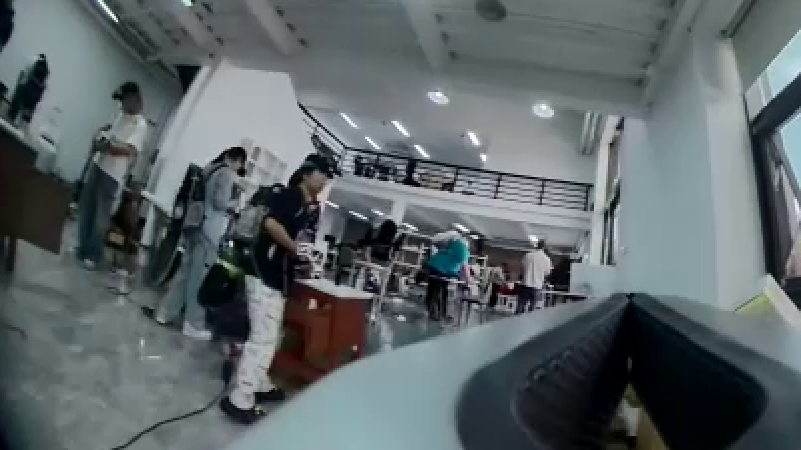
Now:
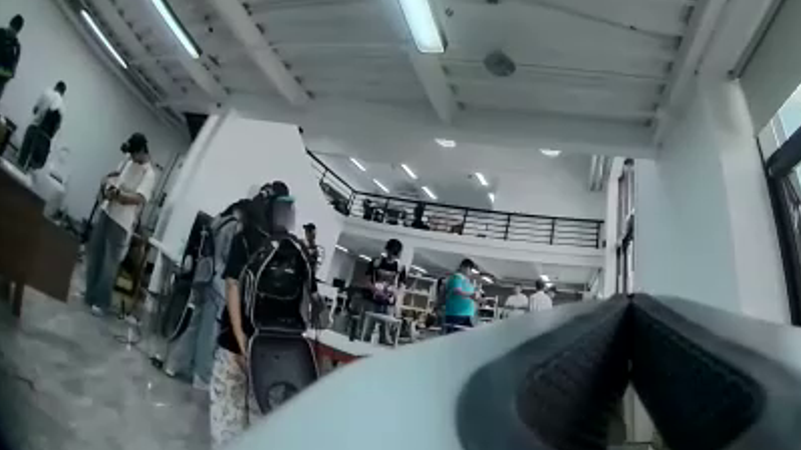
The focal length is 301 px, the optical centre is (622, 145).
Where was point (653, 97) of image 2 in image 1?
[645, 55]
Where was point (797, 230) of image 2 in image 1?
[777, 188]
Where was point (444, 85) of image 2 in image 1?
[436, 33]
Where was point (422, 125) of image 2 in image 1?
[413, 74]
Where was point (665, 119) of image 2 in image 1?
[656, 77]
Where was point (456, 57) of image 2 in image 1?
[449, 4]
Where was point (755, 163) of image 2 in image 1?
[741, 124]
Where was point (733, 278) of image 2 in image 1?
[709, 230]
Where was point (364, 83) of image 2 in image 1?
[357, 31]
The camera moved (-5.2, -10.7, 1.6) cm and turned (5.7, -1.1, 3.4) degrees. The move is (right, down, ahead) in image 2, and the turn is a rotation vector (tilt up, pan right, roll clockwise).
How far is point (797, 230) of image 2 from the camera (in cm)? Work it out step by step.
In image 1: (777, 188)
Lens distortion: too large to triangulate
Estimated depth ≈ 128.4 cm
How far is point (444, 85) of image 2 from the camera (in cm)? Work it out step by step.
In image 1: (436, 33)
Lens distortion: too large to triangulate
Estimated depth ≈ 228.4 cm
